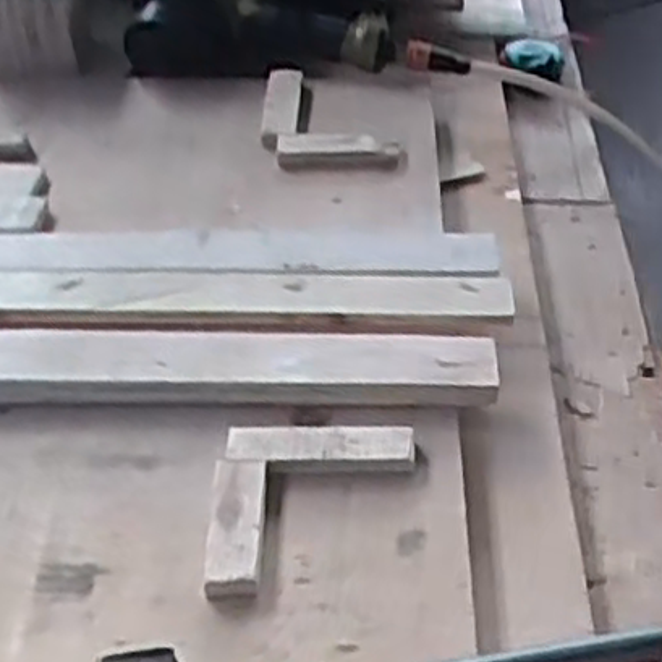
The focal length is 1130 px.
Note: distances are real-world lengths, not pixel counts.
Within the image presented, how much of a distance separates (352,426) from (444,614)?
0.492ft

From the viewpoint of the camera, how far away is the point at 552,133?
3.631 ft

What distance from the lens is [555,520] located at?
2.384 feet

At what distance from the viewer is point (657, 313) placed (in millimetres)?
1836

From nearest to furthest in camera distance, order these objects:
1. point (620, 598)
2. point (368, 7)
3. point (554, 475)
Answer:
point (620, 598), point (554, 475), point (368, 7)

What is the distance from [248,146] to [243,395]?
320 millimetres

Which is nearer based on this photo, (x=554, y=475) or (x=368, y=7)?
(x=554, y=475)

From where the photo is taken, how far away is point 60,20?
1.064 metres

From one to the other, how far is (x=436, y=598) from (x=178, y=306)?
28.5 centimetres

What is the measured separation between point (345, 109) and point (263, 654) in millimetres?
599

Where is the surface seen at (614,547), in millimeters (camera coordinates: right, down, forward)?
(185, 142, 724)

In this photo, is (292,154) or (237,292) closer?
(237,292)

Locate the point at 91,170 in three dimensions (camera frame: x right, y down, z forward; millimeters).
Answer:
(-201, -134, 976)

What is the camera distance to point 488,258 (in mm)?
871

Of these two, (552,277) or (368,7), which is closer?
(552,277)

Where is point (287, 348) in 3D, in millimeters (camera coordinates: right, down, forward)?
(-30, 12, 776)

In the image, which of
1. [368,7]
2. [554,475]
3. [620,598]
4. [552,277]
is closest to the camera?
[620,598]

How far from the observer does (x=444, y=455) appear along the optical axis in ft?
2.397

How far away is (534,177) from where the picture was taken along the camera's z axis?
3.427 feet

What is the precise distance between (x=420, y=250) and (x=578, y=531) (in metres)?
0.256

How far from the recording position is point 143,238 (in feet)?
2.810

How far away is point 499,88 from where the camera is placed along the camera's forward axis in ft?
3.615

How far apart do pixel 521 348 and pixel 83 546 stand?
34.6 cm
